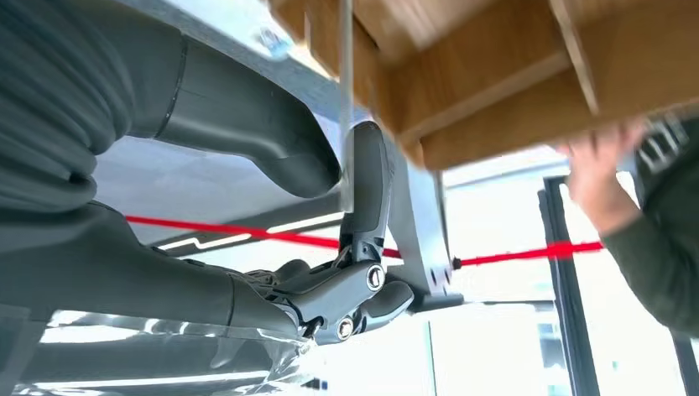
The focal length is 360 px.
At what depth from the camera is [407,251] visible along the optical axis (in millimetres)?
1279

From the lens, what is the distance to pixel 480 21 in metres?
0.22

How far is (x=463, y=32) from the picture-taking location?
22.8 cm

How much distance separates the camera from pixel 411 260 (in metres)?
1.27

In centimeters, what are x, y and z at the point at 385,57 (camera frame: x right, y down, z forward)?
(2.5, -9.6, 24.7)

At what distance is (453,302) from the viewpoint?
1310 mm

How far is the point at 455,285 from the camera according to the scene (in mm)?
1385

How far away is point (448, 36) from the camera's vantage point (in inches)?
9.23

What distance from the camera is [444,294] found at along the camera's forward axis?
4.207ft

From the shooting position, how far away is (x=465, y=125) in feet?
0.78
